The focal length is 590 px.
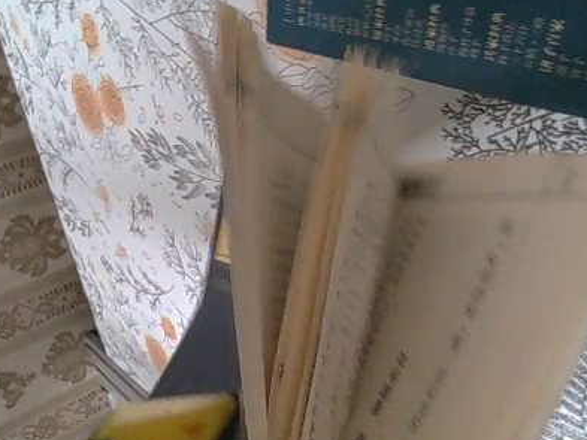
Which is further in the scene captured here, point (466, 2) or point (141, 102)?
point (141, 102)

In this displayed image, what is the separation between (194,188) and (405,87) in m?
0.15

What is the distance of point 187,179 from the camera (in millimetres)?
307

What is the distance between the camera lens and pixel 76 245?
1.699 feet

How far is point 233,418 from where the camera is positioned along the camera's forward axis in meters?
0.15

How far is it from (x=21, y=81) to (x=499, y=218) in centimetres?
43.2

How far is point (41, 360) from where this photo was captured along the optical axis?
0.61m

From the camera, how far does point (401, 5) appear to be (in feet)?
0.52

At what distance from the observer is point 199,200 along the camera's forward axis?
30.7cm

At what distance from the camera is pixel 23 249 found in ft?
1.88

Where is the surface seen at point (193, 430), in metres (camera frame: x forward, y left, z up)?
(0.150, 0.027, -0.056)

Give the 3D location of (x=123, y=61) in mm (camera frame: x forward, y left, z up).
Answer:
(313, 91, 84)

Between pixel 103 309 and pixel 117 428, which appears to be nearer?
pixel 117 428

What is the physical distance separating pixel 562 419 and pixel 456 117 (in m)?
0.10

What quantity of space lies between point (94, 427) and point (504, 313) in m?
0.65

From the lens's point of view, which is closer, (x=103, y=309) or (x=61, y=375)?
(x=103, y=309)

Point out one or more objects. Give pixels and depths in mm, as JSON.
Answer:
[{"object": "open book", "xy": [483, 300], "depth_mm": 133}]

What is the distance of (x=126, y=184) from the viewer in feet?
1.22
